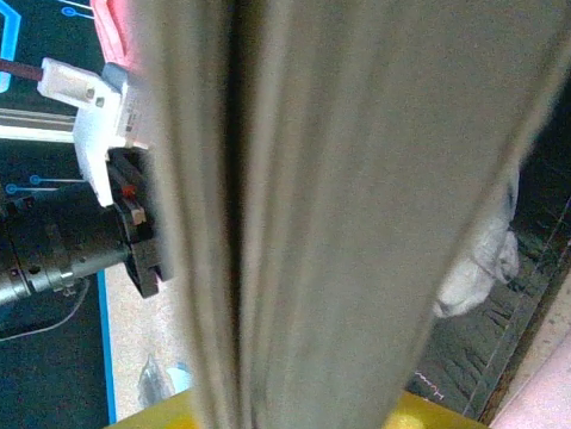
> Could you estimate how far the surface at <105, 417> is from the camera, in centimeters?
around 82.4 cm
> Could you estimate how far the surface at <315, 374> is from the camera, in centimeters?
around 6.6 cm
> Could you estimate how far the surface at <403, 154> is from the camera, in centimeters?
around 6.1 cm
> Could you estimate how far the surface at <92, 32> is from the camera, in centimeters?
around 67.2 cm
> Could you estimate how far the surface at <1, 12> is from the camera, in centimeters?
around 60.7 cm
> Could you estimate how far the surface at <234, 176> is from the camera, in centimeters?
around 6.1 cm
